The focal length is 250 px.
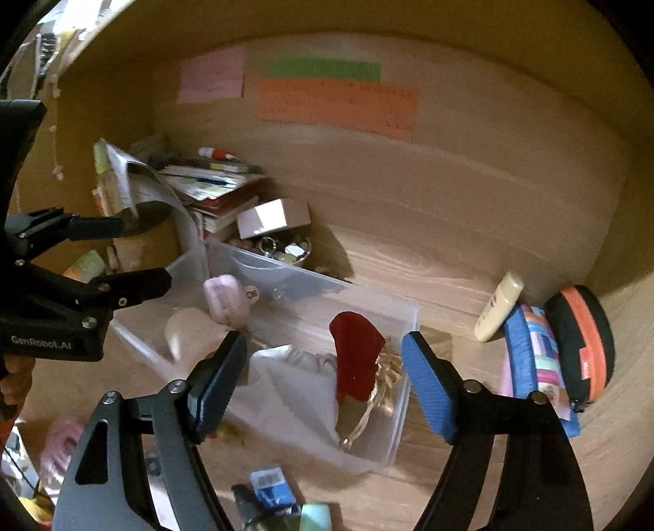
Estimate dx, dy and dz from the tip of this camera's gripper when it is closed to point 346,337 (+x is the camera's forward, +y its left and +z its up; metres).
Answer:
(0.065, -0.017, -0.015)

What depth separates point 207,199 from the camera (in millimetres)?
257

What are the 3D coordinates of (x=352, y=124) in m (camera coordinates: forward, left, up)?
(0.262, -0.035, 0.175)

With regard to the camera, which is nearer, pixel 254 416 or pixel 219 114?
pixel 254 416

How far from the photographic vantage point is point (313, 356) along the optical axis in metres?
0.208

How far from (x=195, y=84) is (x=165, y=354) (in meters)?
0.402

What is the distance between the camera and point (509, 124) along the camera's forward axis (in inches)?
7.40

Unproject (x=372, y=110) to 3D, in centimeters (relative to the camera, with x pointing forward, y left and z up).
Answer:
(24.5, -5.6, 18.7)

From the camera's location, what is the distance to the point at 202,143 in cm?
34.3

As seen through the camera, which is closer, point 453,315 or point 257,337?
point 257,337

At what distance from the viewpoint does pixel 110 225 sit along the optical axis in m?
0.149

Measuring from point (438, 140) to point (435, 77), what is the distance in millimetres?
77

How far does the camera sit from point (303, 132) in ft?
0.943

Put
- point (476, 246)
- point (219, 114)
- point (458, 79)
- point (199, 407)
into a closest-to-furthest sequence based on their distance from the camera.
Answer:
point (199, 407)
point (458, 79)
point (476, 246)
point (219, 114)

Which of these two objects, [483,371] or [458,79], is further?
[483,371]

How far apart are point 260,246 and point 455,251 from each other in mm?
248

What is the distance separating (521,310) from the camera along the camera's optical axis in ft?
0.817

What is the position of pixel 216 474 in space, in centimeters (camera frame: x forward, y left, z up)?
(14.5, 8.9, -16.9)

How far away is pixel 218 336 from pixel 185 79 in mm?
416

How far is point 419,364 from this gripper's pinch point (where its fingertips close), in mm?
53

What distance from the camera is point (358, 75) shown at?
22.5 cm

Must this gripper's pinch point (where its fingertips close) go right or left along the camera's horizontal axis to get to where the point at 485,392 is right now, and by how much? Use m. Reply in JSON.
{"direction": "right", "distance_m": 0.053}

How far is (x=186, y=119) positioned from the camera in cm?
32.7

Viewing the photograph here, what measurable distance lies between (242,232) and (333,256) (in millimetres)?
134

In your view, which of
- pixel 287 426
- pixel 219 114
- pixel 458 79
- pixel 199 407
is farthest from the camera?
pixel 219 114

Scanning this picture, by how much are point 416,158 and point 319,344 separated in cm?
24.1

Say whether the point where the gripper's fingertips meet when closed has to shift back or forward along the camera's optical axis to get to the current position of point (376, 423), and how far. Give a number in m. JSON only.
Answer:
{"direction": "forward", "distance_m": 0.026}
